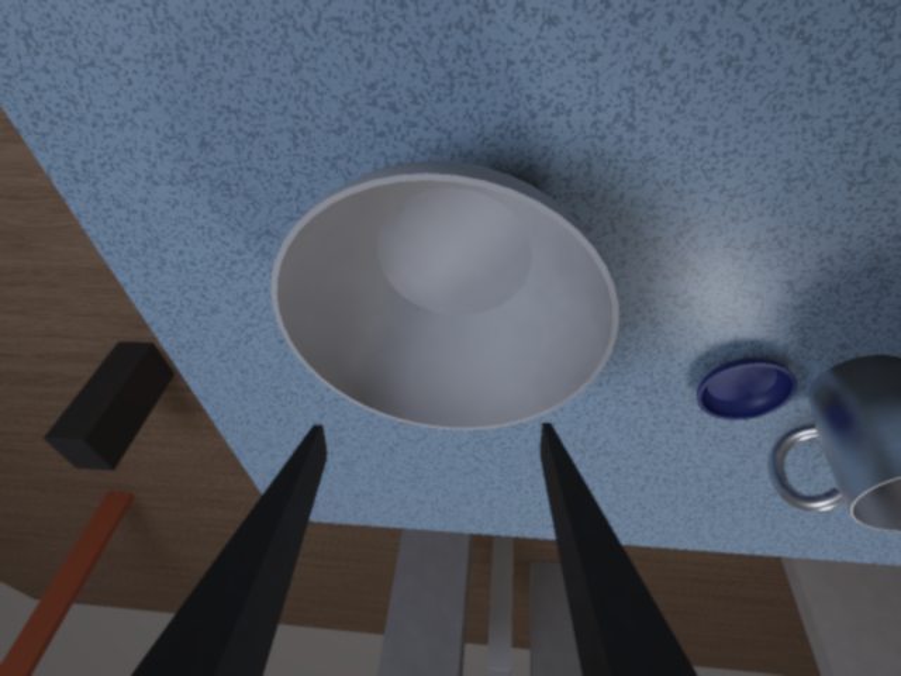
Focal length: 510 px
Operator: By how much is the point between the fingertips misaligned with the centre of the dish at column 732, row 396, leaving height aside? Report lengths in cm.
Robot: 22
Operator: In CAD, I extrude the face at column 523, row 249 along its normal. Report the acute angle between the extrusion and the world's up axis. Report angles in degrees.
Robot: 1
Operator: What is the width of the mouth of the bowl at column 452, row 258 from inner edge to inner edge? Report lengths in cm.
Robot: 16
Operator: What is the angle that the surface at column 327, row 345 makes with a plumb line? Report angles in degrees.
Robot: 21
